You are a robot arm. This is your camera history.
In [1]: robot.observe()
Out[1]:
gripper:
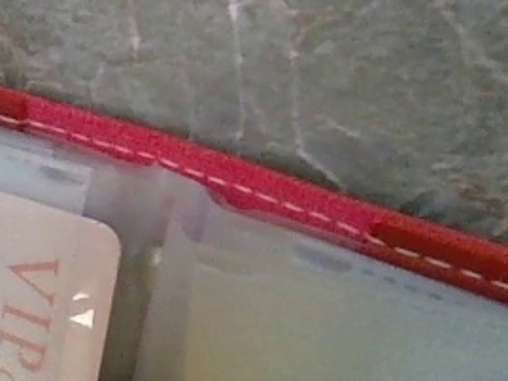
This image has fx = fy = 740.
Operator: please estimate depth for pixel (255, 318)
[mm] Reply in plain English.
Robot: About 86 mm.
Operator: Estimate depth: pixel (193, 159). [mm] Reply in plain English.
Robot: That's 84 mm.
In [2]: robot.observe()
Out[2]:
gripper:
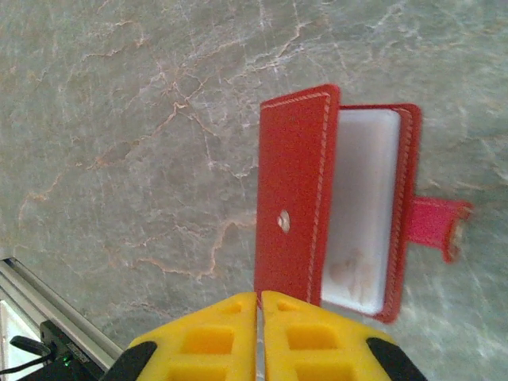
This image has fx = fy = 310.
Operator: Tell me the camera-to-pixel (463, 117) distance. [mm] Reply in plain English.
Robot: It's 126 mm away.
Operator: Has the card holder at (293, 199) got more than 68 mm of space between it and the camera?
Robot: yes
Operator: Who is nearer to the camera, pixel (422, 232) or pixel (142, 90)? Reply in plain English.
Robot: It's pixel (422, 232).
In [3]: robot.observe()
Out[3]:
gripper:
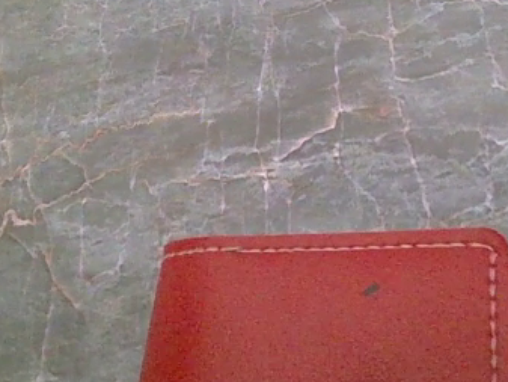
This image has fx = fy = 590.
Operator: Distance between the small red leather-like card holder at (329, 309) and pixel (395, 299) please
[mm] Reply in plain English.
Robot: Estimated: 12 mm.
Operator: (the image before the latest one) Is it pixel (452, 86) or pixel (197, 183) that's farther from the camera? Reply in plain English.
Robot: Pixel (197, 183).
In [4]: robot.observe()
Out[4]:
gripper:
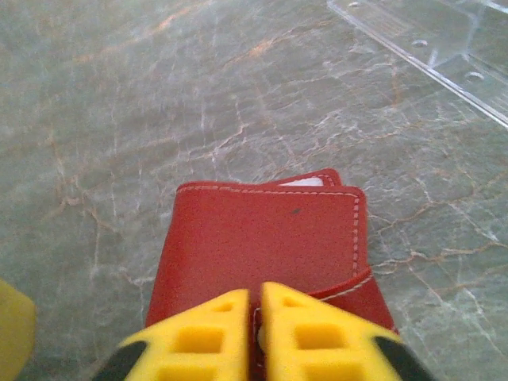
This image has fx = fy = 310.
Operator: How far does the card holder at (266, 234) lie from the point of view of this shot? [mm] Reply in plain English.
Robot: 118 mm, roughly.
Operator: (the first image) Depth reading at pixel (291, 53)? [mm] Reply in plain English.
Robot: About 79 mm.
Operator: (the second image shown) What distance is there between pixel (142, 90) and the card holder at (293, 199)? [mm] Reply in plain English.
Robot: 185 mm or so.
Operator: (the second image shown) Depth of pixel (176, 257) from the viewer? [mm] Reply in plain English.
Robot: The depth is 246 mm.
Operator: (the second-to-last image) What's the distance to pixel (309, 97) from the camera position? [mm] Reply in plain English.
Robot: It's 137 mm away.
